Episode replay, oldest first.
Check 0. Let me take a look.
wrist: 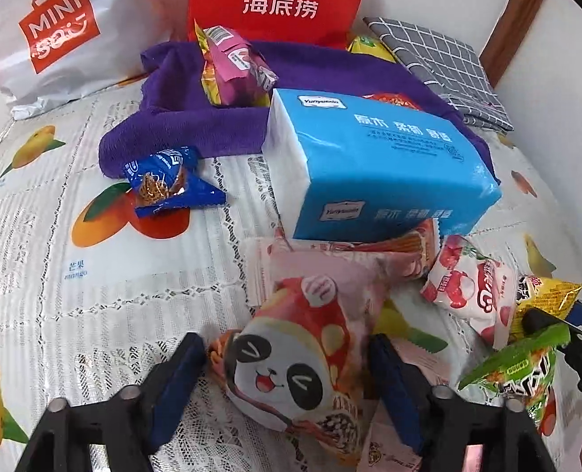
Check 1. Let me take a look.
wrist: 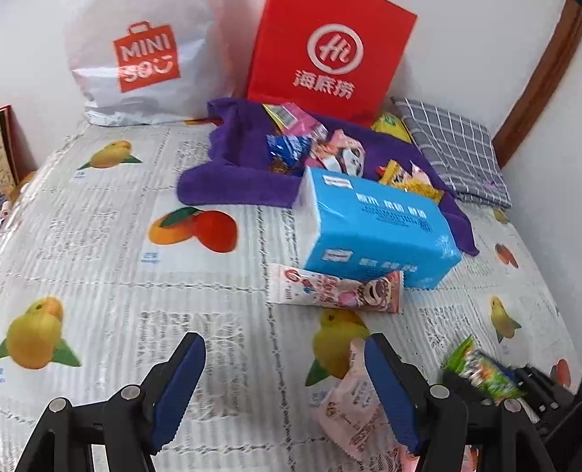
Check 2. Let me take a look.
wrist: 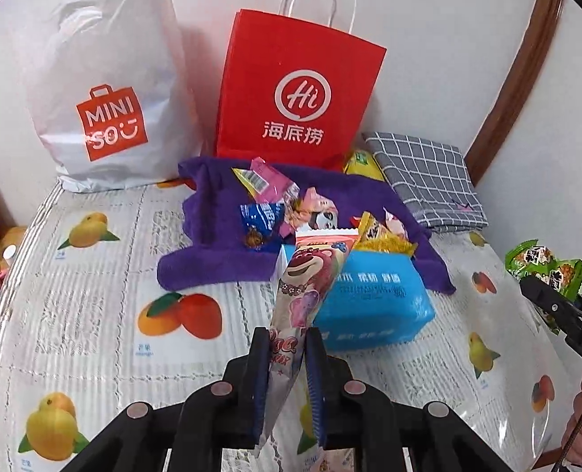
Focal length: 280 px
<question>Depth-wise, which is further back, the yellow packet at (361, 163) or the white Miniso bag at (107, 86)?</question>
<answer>Looks like the yellow packet.</answer>
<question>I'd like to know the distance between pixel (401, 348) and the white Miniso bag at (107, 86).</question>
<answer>I get 18.3 inches.</answer>
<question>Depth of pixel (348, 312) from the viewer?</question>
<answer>Roughly 8.7 inches from the viewpoint.</answer>
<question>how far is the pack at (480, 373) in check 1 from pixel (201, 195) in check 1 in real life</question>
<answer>My estimate is 11.6 inches.</answer>
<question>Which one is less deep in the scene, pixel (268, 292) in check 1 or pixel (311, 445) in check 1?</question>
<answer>Pixel (311, 445) in check 1 is the nearer one.</answer>
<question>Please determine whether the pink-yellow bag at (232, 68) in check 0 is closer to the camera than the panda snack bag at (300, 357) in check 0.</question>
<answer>no</answer>
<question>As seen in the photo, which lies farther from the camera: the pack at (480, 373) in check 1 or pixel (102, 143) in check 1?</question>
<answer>That's pixel (102, 143) in check 1.</answer>
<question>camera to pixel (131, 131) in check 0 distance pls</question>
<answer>Estimated at 5.9 inches.</answer>
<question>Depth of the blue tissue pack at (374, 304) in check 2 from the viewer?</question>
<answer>That's 9.2 inches.</answer>
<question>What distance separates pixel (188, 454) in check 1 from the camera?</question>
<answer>Estimated at 4.6 inches.</answer>
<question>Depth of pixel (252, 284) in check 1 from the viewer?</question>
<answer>I'd estimate 8.5 inches.</answer>
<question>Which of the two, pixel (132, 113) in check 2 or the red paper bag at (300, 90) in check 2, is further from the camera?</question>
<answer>The red paper bag at (300, 90) in check 2 is more distant.</answer>
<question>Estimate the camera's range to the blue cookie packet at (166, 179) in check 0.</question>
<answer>Roughly 5.9 inches from the viewpoint.</answer>
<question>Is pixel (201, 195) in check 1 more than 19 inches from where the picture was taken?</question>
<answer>no</answer>
